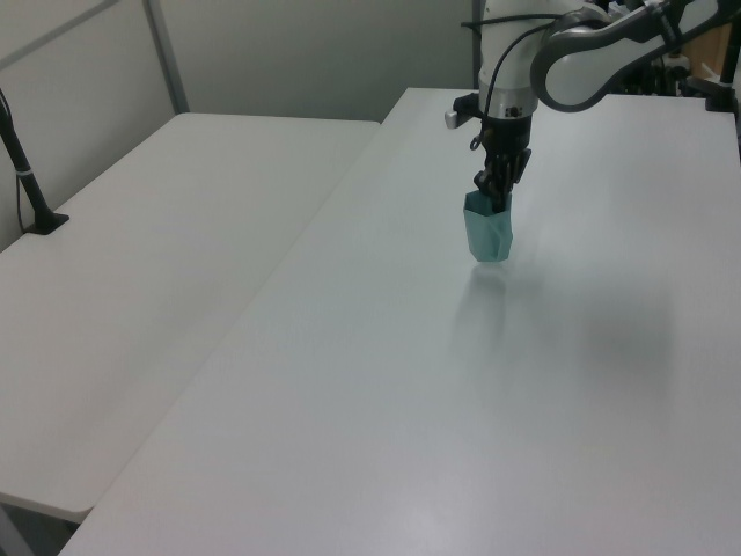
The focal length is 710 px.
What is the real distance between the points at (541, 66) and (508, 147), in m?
0.186
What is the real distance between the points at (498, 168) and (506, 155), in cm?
2.4
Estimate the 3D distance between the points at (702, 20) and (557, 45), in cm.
16.4
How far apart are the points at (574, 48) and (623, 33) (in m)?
0.057
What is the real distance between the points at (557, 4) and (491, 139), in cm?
21.2
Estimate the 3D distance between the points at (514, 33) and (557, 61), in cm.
10.1
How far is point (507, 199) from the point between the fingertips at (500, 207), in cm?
2.1
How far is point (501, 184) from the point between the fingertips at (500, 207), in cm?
6.3
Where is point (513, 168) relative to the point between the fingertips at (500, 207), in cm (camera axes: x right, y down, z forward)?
1.0, -5.7, -5.5
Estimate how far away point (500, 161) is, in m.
1.091
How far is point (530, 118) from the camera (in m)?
1.054
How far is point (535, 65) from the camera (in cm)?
90.1
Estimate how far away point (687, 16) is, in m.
0.820
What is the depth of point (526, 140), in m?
1.068
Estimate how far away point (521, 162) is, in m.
1.148
